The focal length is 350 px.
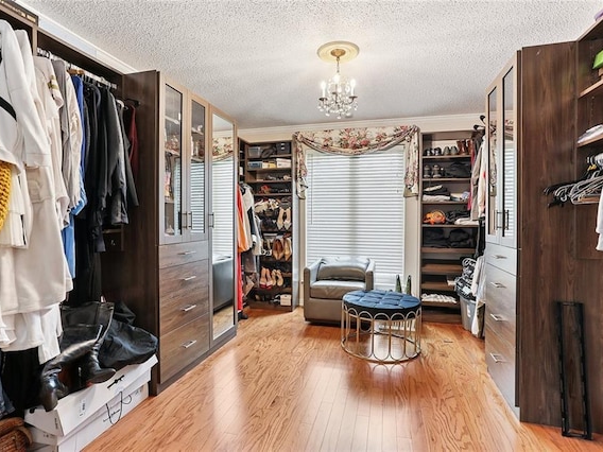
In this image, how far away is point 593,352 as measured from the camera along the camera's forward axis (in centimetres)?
180

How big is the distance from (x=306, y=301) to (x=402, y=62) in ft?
7.89

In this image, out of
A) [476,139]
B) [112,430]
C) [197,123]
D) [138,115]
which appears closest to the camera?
[112,430]

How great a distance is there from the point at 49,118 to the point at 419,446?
2.26 m

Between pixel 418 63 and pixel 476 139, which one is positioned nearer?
pixel 418 63

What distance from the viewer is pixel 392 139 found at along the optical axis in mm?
4120

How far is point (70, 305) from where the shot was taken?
6.50 ft

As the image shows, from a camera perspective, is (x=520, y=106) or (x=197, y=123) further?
(x=197, y=123)

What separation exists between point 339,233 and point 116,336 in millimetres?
3040

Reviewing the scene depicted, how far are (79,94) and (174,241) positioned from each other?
1013 mm

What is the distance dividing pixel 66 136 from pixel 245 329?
2.52 metres

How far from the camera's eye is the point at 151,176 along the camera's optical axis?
2.19 meters

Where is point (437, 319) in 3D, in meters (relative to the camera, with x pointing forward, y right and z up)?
(3.84, 1.50, -1.04)

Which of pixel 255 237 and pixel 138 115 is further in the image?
pixel 255 237

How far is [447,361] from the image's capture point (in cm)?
275

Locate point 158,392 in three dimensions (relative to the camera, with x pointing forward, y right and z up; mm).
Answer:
(2216, -917, -1067)

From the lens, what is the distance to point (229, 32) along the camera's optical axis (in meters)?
2.29

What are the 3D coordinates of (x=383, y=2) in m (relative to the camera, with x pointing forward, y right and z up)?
(1.99, 0.47, 1.28)

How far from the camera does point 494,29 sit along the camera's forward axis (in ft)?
7.50

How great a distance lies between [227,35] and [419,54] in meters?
1.41

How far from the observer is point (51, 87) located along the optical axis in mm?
1458

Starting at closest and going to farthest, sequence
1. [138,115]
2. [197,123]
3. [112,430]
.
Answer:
[112,430]
[138,115]
[197,123]

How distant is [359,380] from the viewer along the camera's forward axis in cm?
242
